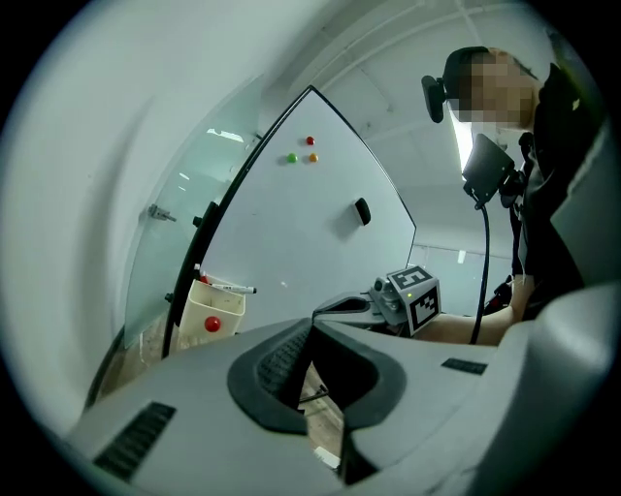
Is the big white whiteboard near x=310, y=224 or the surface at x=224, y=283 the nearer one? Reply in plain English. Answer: Of the big white whiteboard near x=310, y=224 and the surface at x=224, y=283, nearest the camera position is the surface at x=224, y=283.
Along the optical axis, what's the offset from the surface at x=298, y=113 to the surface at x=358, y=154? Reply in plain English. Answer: How much farther the surface at x=358, y=154 is than the surface at x=298, y=113 from the camera: 17.6cm.
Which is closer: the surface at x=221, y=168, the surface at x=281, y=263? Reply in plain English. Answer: In this photo, of the surface at x=221, y=168 and the surface at x=281, y=263, the one closer to the camera is the surface at x=281, y=263.
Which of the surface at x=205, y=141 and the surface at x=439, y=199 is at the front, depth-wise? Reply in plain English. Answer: Weighing the surface at x=205, y=141 against the surface at x=439, y=199 for camera distance, the nearer is the surface at x=205, y=141.
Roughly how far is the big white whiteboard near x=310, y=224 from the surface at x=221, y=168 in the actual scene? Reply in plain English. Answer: The actual distance between the big white whiteboard near x=310, y=224 and the surface at x=221, y=168 is close to 141.6cm.
